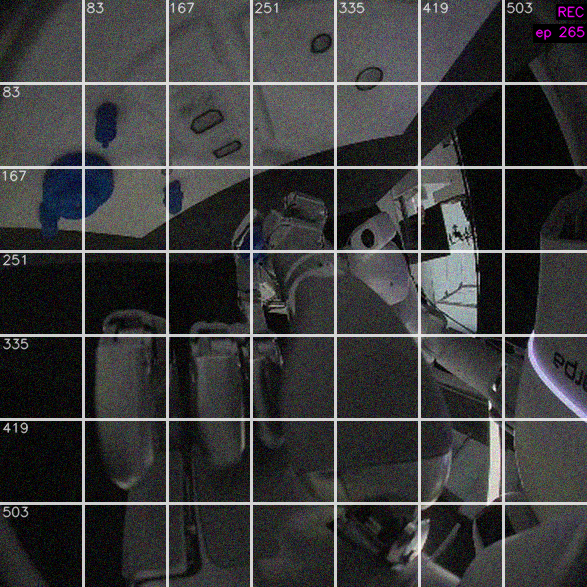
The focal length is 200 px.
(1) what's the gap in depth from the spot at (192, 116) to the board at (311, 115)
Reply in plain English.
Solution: How much farther the board at (311, 115) is than the spot at (192, 116) from the camera: 0.042m.
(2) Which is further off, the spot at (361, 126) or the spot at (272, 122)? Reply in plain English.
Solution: Between the spot at (361, 126) and the spot at (272, 122), the greater distance from the camera belongs to the spot at (361, 126).
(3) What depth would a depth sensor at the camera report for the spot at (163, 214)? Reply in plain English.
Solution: Judging by eye, the spot at (163, 214) is 0.226m from the camera.
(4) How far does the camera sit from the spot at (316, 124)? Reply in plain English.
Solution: In camera coordinates, the spot at (316, 124) has a depth of 0.160m.
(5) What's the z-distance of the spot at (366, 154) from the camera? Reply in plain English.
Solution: The spot at (366, 154) sits 0.254m from the camera.
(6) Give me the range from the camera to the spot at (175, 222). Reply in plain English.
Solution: The camera sees the spot at (175, 222) at a depth of 0.269m.
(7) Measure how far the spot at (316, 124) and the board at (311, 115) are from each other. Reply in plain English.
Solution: The straight-line distance between the spot at (316, 124) and the board at (311, 115) is 0.016m.
